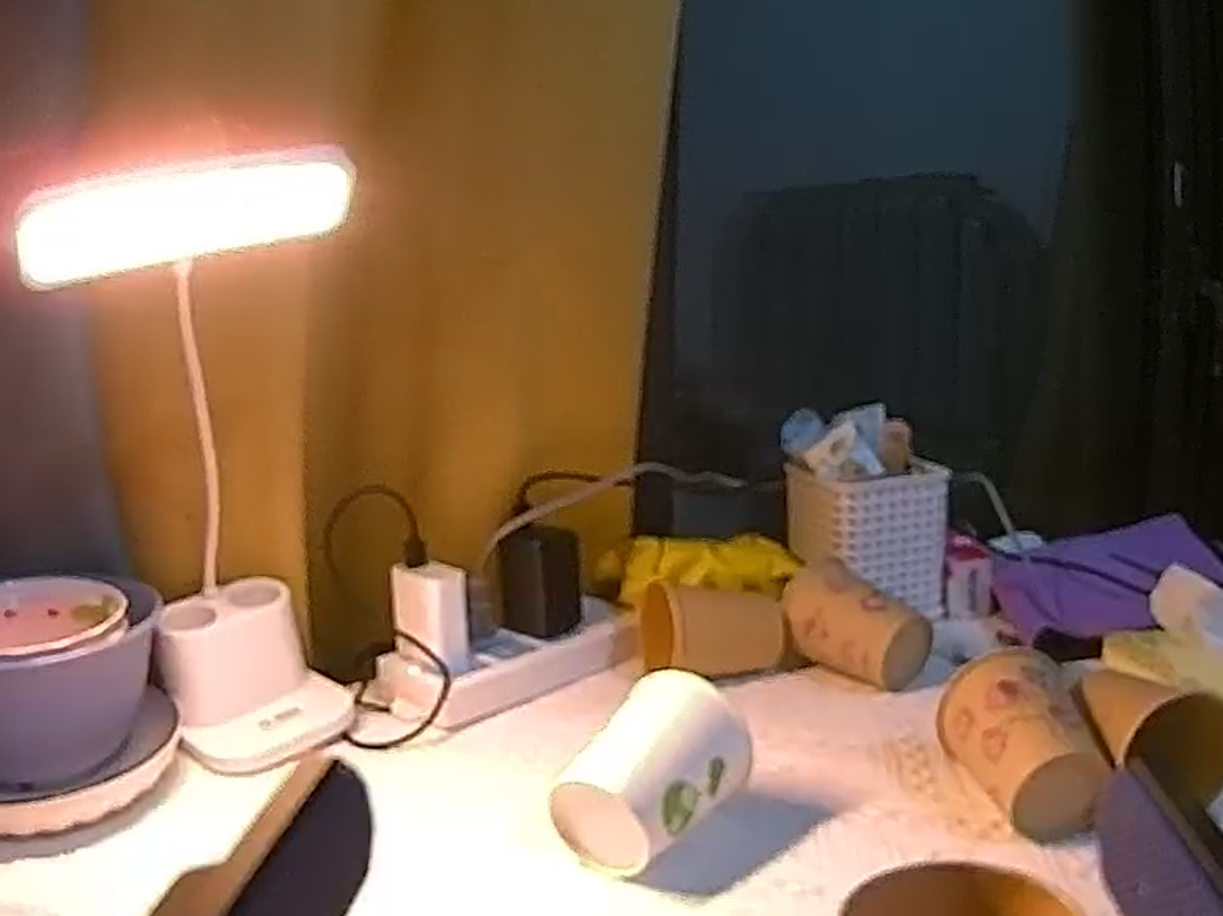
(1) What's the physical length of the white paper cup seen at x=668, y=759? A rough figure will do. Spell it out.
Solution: ten centimetres
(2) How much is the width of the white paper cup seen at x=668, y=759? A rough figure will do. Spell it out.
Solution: six centimetres
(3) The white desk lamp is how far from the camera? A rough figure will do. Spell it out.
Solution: fifty centimetres
